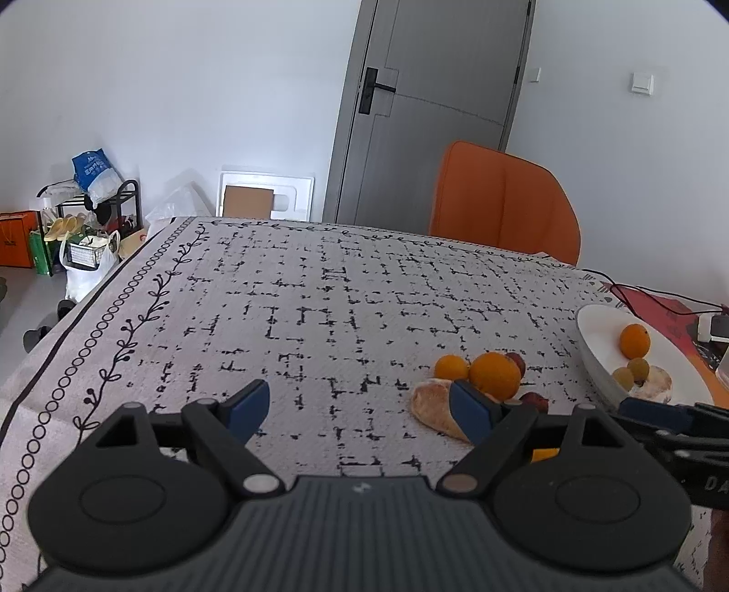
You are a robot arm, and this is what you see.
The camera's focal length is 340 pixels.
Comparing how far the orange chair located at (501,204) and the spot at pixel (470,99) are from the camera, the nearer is the orange chair located at (501,204).
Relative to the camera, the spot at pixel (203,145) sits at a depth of 139.3 centimetres.
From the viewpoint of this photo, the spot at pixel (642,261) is 79.2 centimetres away.
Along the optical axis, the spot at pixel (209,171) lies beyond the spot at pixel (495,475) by 140.9 centimetres.
